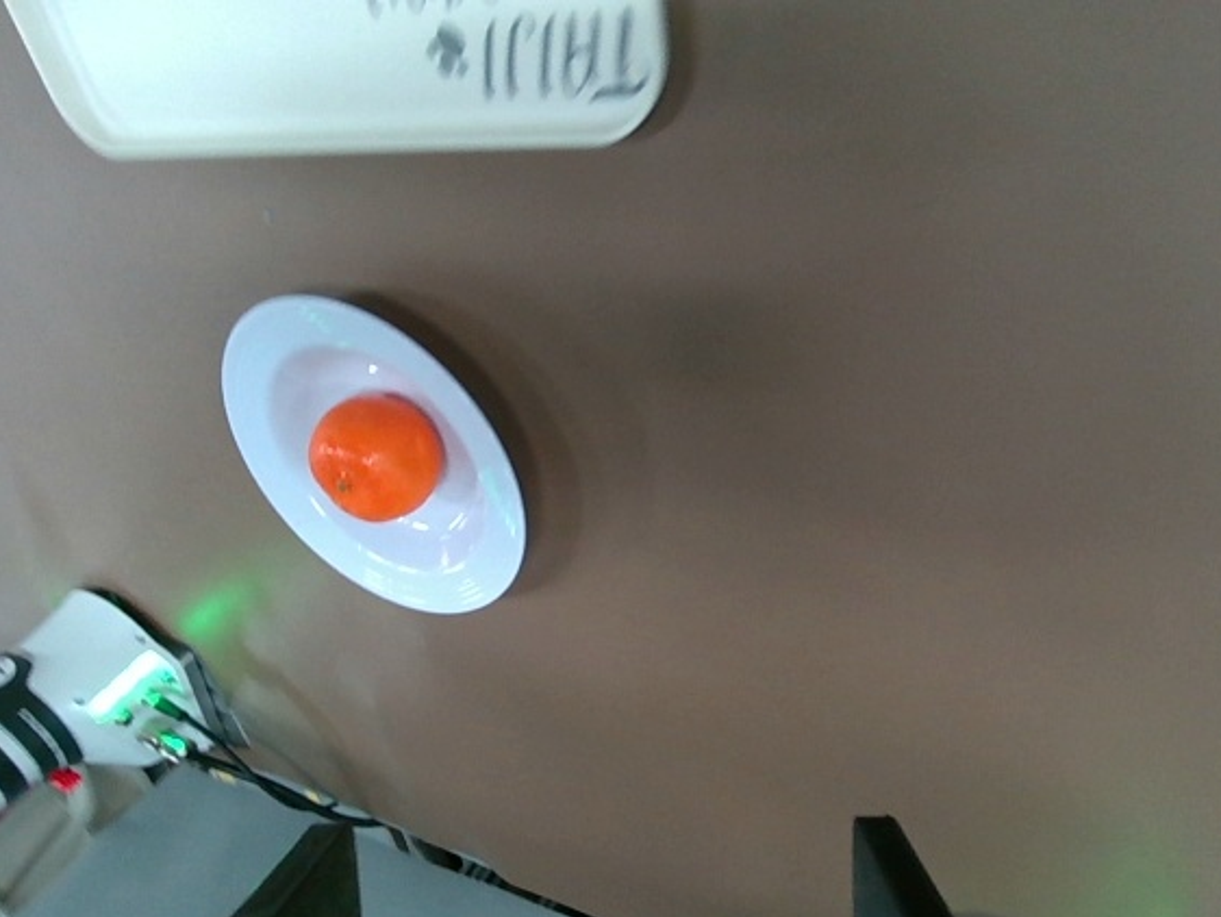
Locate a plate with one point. <270, 374>
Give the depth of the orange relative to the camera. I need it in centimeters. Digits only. 47.0
